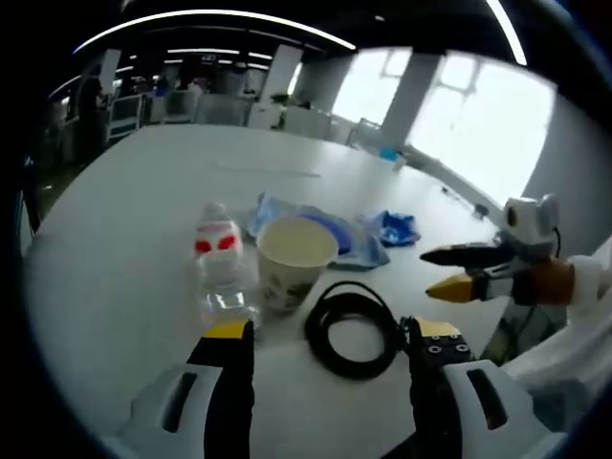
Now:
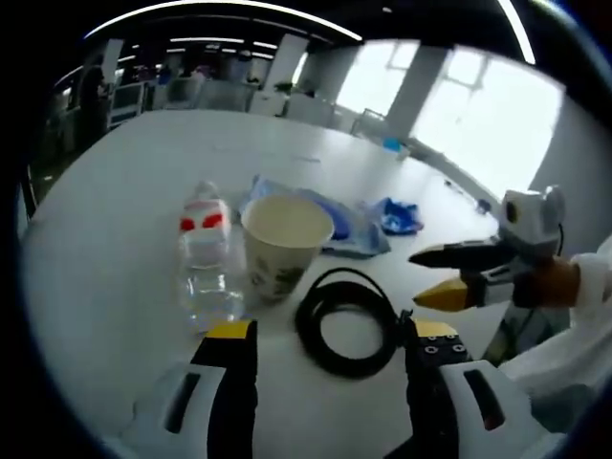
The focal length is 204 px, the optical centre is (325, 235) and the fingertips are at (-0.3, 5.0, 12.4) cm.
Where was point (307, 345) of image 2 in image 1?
[316, 350]
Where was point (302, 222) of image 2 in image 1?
[309, 242]
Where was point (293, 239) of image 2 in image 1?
[302, 259]
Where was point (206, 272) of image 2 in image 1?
[224, 290]
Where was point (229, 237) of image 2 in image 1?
[242, 256]
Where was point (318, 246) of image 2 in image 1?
[325, 264]
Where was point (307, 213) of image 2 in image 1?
[313, 234]
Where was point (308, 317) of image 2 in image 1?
[316, 326]
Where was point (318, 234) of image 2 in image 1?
[325, 254]
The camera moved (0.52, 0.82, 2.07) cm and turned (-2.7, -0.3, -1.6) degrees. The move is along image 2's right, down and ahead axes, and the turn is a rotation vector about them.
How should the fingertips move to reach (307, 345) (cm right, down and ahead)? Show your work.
Match in image 1: (316, 350)
Lens distortion: too large to triangulate
Estimated depth ≈ 15.7 cm
Right of the camera ≈ -1.6 cm
Down from the camera ≈ 9.4 cm
Offset = (right, down, depth) - fingertips = (-1.6, 9.4, 15.7) - (-0.3, 5.0, 12.4) = (-1.3, 4.4, 3.3) cm
Would closing now pinch that exact spot? no
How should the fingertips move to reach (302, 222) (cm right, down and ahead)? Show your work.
Match in image 1: (309, 242)
Lens distortion: small
Without the rotation = (309, 242) rotated by (2.7, 0.3, 1.6) degrees = (310, 232)
Shift in y = 232 - 222 = 10 px
Pixels from centre = 232 - 235 = -3 px
Depth = (focal length · move down - pixels from centre · move ahead) / shift = (204 · 0.82 - (-3) · 2.07) / 10 = (167.28 - (-6.21)) / 10 = 173.49 / 10 = 17.3 cm
Right of the camera = (x - centre x) · depth / focal length = (302 - 325) · 17.3 / 204 = -2.0 cm
Down from the camera = (y - centre y) · depth / focal length = (222 - 235) · 17.3 / 204 = -1.1 cm
Offset = (right, down, depth) - fingertips = (-2.0, -1.1, 17.3) - (-0.3, 5.0, 12.4) = (-1.7, -6.1, 4.9) cm
Would closing now pinch that exact spot? no
